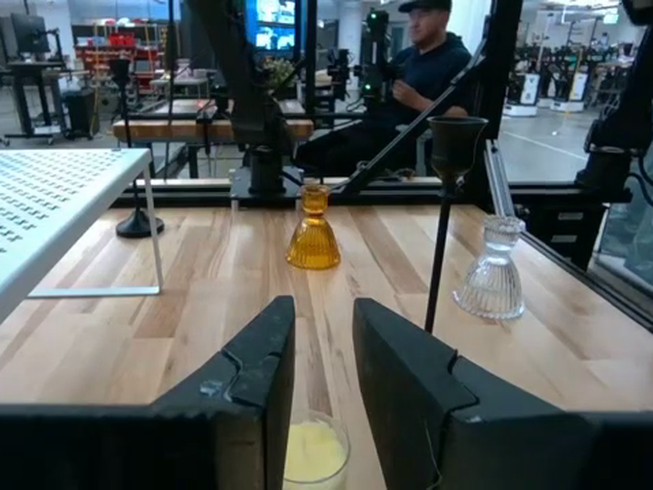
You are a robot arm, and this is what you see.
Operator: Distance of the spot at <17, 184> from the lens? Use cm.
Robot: About 28.8 centimeters.
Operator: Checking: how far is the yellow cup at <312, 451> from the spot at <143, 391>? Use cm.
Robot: About 15.1 centimeters.
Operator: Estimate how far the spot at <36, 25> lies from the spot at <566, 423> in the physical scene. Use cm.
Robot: About 413.1 centimeters.
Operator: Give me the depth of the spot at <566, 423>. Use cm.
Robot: About 3.8 centimeters.
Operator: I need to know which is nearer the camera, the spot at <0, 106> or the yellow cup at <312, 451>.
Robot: The yellow cup at <312, 451>.
